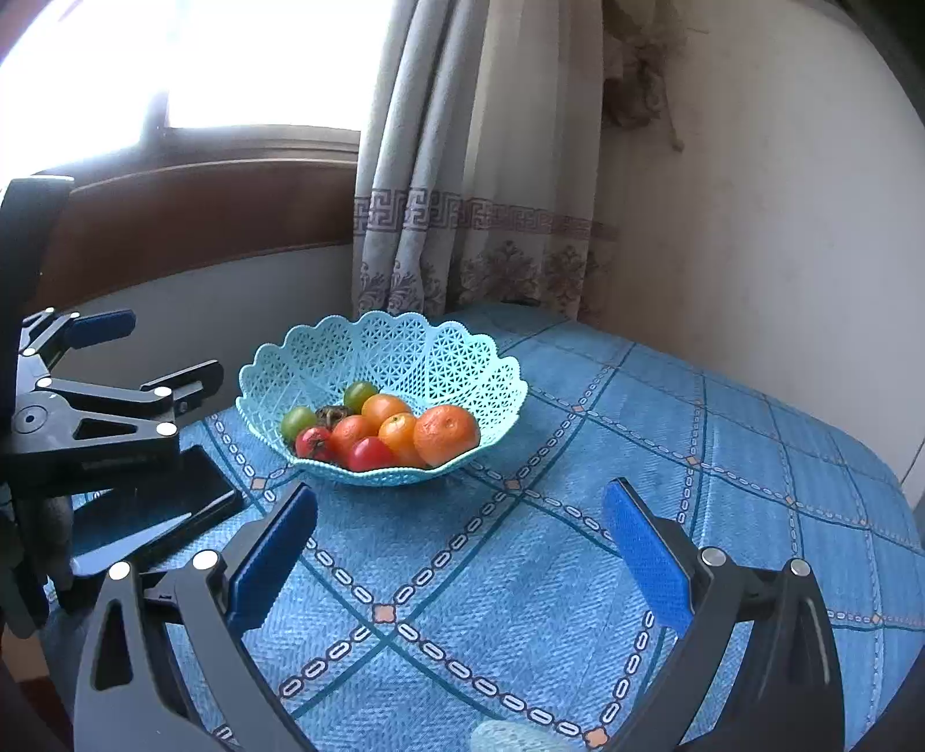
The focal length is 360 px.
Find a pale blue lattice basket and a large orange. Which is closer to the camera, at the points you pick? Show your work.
Pale blue lattice basket: at (415, 361), depth ~ 34.3 cm
Large orange: at (448, 429), depth ~ 19.8 cm
Compare the depths: 19.8 < 34.3
Closer: large orange
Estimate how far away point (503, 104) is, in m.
0.445
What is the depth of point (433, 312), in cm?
47.9
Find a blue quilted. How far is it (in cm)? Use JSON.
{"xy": [463, 598], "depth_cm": 16.4}
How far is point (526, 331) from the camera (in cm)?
50.0
